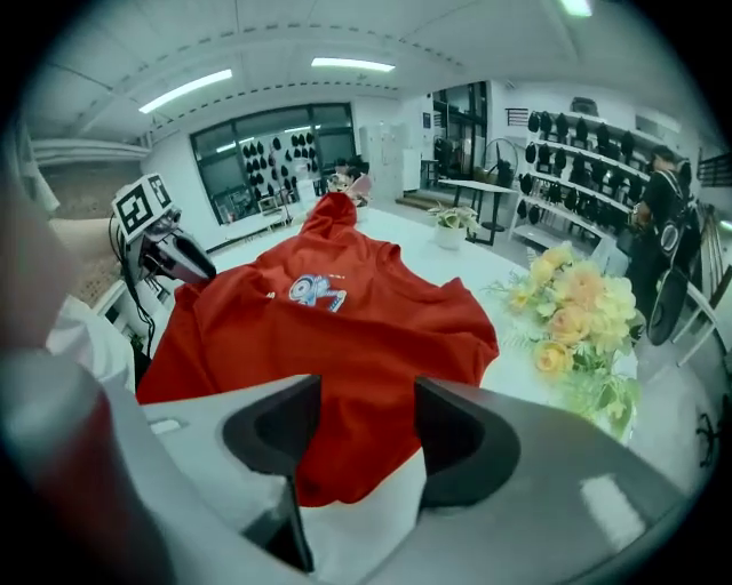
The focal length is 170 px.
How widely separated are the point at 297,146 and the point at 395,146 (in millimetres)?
2203

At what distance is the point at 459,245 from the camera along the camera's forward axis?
0.960 feet

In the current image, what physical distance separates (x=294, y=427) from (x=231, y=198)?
4.56 m

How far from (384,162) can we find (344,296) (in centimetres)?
436.8

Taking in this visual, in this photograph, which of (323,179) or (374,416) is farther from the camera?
(323,179)

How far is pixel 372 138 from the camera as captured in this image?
2.97m

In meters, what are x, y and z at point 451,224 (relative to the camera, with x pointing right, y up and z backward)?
(0.146, 0.115, -0.264)

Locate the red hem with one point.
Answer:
[332,330]

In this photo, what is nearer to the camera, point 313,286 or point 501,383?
point 501,383

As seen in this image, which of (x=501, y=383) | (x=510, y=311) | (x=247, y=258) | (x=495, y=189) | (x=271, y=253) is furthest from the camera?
(x=495, y=189)

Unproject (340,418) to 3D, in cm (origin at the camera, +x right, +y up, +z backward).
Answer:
(-2.0, -10.1, -11.9)

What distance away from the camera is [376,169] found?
3.40 m

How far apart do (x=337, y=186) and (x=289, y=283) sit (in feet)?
6.79

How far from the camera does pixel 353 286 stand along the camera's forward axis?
226 millimetres

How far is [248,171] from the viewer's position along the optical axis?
2.86 m

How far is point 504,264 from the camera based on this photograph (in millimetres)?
252

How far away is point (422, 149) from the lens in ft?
12.24

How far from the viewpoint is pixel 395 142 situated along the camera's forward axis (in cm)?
319.5
